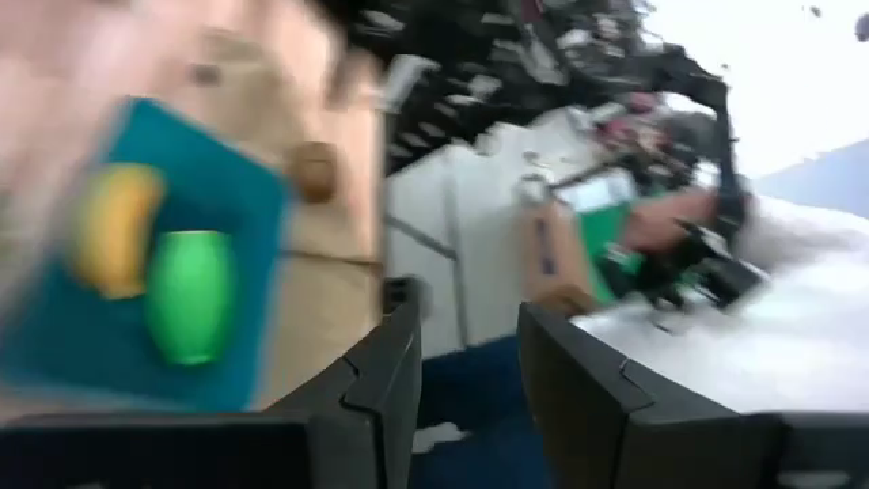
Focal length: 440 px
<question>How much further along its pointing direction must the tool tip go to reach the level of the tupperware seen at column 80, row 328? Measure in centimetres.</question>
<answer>14.2 centimetres.</answer>
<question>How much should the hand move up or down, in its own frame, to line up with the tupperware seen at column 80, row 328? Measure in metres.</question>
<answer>0.085 metres down.</answer>
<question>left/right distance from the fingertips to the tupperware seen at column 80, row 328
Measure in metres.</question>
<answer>0.234 metres to the left.</answer>
